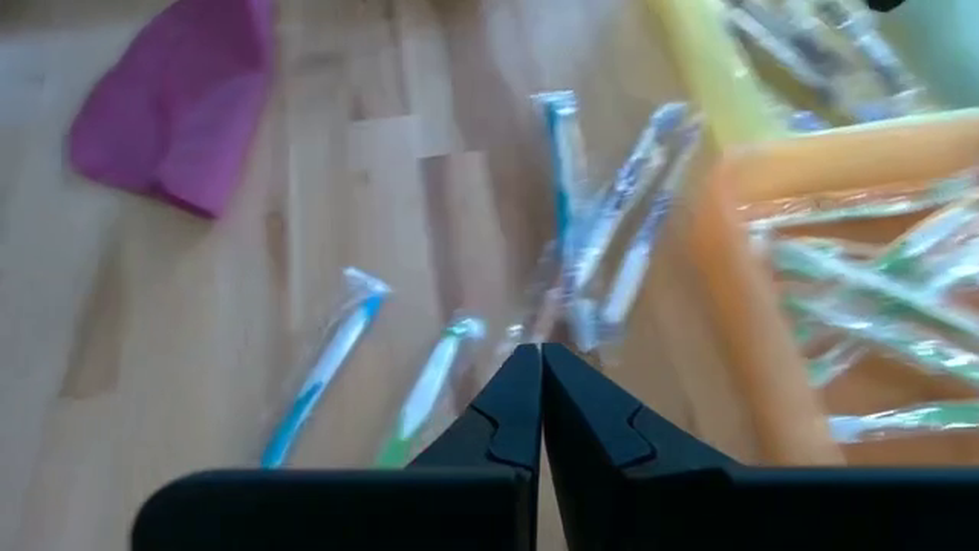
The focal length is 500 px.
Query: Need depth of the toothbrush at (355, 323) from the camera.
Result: Roughly 28.8 centimetres.
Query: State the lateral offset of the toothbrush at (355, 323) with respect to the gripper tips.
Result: 9.4 centimetres to the left, more or less.
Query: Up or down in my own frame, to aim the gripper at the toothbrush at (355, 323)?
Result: It's down.
